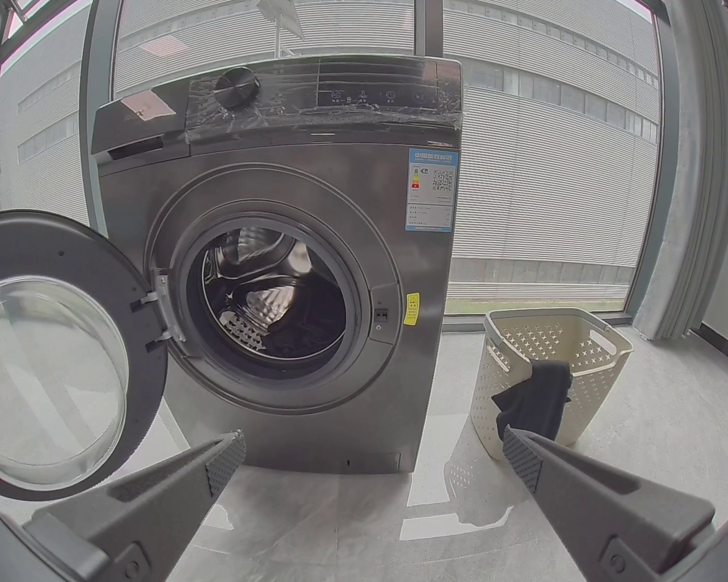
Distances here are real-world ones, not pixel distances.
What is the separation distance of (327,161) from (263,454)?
0.641 m

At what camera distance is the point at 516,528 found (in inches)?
17.34

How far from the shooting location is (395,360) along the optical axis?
454mm

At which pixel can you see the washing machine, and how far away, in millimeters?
(306,178), 347 millimeters

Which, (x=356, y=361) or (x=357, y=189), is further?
(x=356, y=361)

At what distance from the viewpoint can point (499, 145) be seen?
1007 millimetres

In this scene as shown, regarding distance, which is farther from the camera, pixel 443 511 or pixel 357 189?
pixel 443 511

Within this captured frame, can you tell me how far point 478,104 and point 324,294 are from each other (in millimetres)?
1015

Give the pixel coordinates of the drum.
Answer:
(269, 300)

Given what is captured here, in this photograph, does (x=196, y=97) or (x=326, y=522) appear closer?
(x=196, y=97)

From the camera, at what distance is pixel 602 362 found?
0.606 metres

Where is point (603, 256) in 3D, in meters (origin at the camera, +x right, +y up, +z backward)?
(1.323, 0.201, -1.203)

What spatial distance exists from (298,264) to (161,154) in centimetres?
37.5

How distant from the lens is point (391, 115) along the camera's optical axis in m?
0.304

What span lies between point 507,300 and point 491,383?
79.8 centimetres

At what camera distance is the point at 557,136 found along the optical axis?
978 mm

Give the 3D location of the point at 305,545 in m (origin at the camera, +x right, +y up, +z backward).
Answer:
(-0.127, -0.537, -0.435)

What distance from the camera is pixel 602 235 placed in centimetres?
115.8

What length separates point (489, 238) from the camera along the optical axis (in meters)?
1.168
